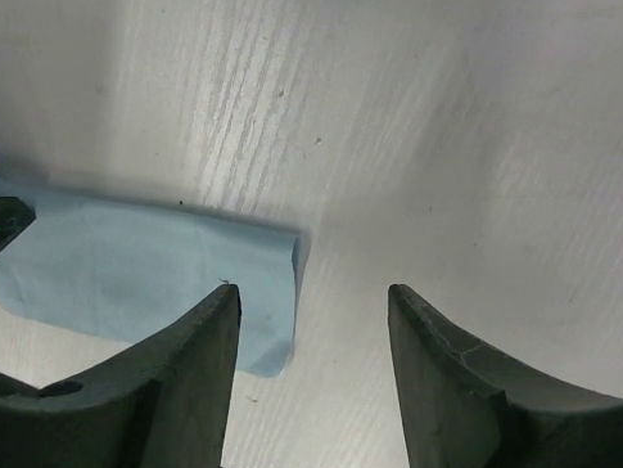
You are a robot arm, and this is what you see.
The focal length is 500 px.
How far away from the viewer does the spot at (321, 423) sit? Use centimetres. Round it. ~22 cm.
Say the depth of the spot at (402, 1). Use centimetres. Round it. ~16 cm.
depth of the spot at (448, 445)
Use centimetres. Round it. ~8 cm.
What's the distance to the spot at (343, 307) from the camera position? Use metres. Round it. ~0.20 m.
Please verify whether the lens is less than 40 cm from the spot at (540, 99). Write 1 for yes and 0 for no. 1
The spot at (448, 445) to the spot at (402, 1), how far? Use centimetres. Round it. ~13 cm.
